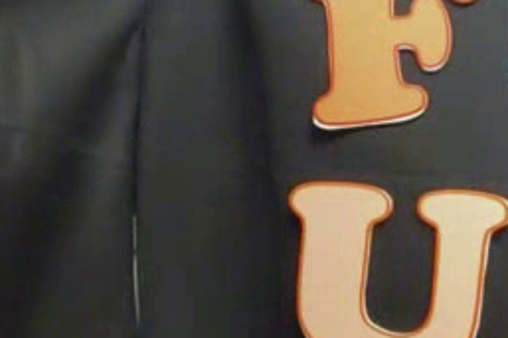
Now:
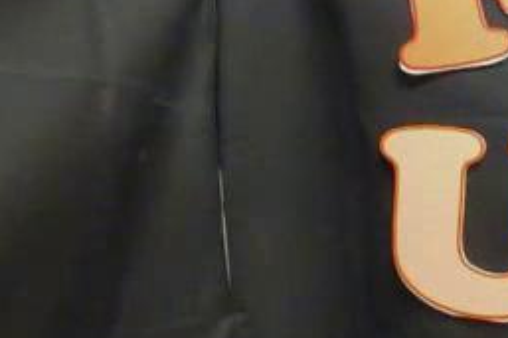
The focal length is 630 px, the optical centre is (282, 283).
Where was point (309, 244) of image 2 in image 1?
[216, 293]
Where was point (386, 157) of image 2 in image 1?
[294, 212]
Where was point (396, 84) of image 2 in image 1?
[309, 138]
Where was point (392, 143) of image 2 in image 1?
[301, 198]
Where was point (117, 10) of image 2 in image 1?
[39, 54]
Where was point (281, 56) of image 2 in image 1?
[202, 104]
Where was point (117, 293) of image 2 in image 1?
[18, 334]
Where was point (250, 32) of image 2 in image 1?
[174, 79]
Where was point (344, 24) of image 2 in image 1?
[266, 74]
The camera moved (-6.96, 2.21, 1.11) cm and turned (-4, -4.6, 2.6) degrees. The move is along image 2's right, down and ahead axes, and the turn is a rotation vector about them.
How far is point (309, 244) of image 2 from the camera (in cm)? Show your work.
Same point in image 1: (216, 293)
Lens distortion: too large to triangulate
Depth by eye ≈ 102.3 cm
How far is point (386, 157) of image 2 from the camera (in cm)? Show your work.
Same point in image 1: (294, 212)
Lens distortion: too large to triangulate
Depth by eye ≈ 93.3 cm
